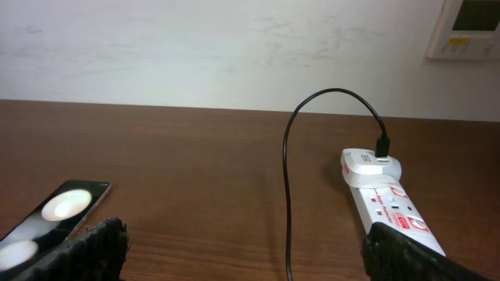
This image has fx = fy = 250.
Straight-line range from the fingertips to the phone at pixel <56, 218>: 32.5 centimetres.
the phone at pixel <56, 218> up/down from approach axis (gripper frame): Down 14.6 centimetres.
